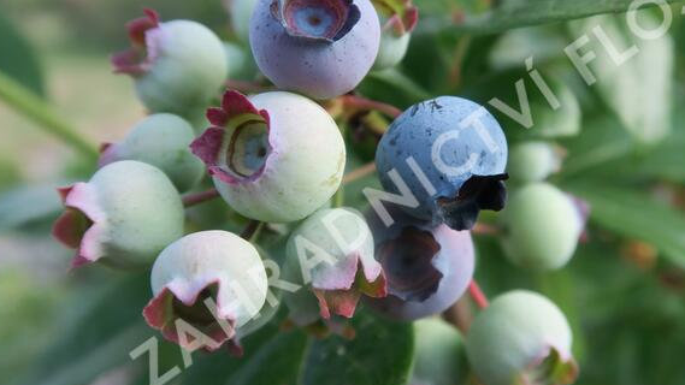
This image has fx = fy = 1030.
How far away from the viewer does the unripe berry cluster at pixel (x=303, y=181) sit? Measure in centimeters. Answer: 10.2cm
